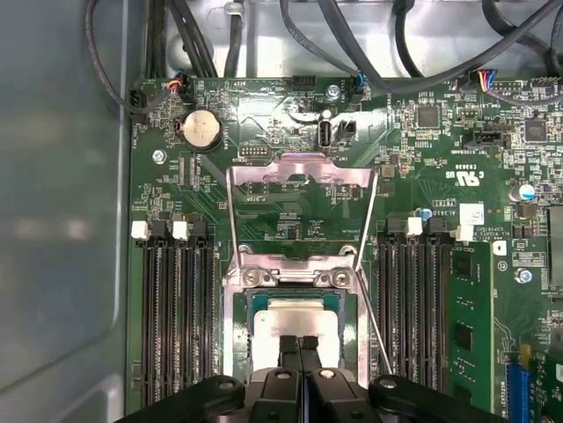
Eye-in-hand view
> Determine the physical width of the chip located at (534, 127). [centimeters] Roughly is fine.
I'd put it at 1 centimeter.
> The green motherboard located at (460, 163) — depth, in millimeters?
187 millimeters, roughly.
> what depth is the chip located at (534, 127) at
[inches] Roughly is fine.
I'd estimate 7 inches.
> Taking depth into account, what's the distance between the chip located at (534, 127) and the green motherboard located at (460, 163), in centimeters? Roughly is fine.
~4 centimeters
